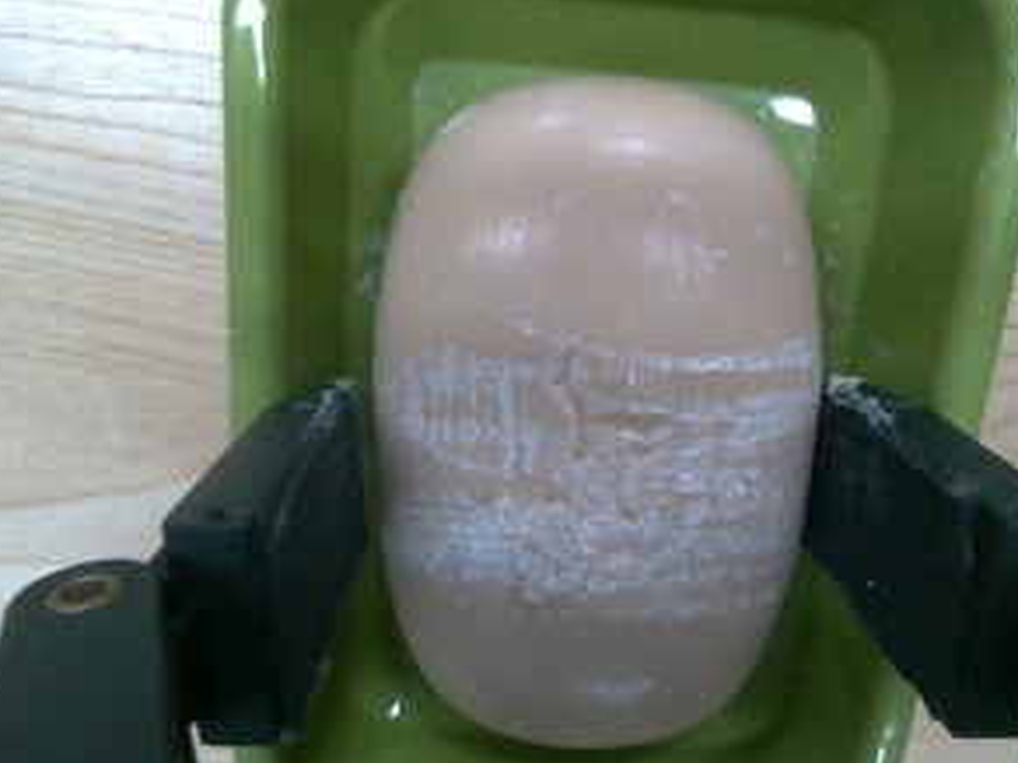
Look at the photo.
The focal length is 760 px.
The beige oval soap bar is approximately 45 mm in width.
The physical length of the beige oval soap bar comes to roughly 69 mm.
